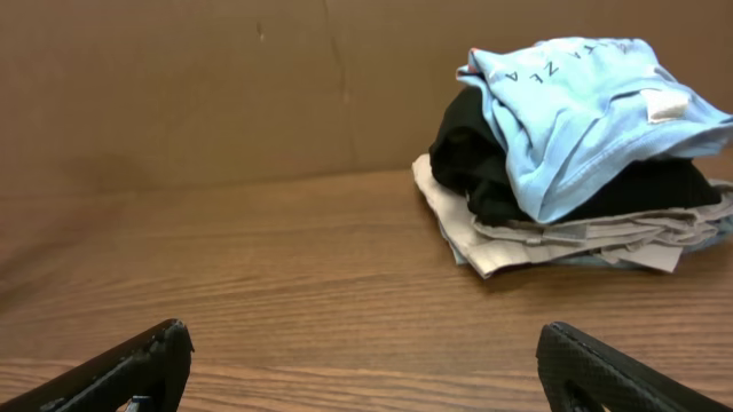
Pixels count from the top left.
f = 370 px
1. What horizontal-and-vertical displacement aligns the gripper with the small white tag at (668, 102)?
The offset is 231 mm to the right and 26 mm up.
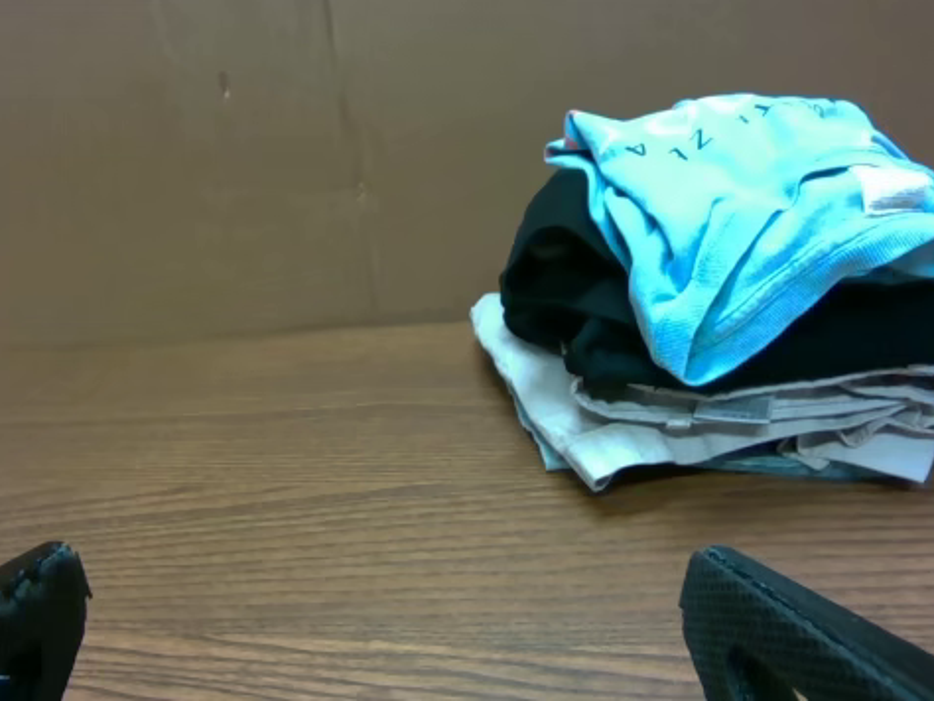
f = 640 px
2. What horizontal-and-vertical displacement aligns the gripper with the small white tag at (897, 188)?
The offset is 233 mm to the right and 16 mm up.
